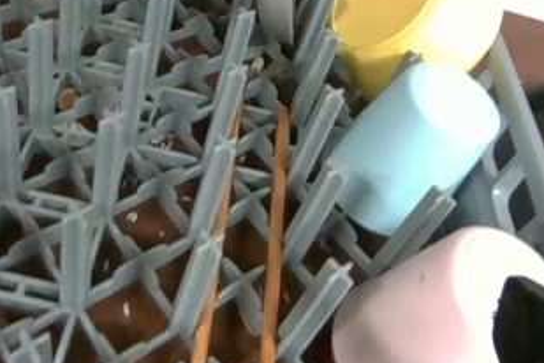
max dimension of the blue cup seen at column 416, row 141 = 0.100 metres
